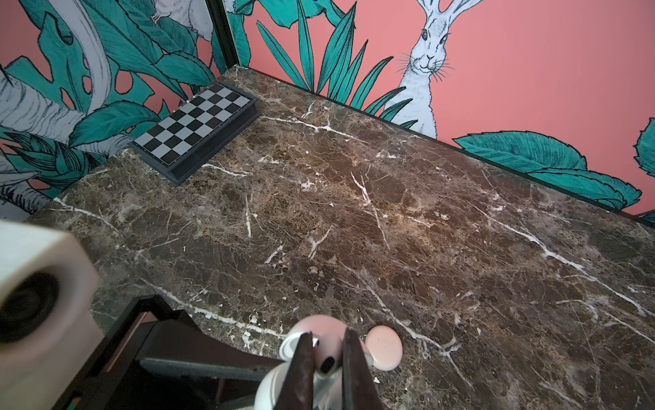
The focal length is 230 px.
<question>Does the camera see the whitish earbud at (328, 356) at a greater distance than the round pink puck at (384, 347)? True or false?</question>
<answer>False</answer>
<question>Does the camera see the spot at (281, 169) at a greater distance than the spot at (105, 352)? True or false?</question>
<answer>True</answer>
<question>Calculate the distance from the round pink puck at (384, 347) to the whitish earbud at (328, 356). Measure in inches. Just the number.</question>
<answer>9.7</answer>
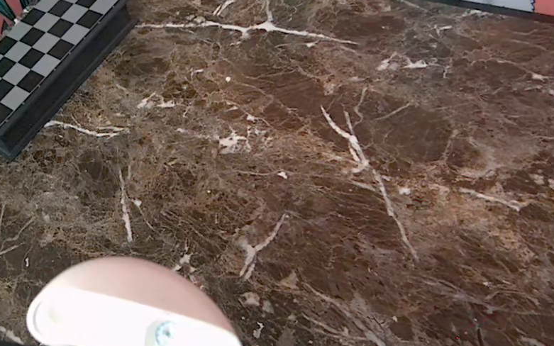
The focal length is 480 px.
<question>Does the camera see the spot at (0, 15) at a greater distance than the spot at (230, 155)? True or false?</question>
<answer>True</answer>
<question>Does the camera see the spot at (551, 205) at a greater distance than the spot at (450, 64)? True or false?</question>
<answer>False</answer>
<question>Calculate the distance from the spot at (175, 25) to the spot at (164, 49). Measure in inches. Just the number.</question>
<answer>1.6</answer>
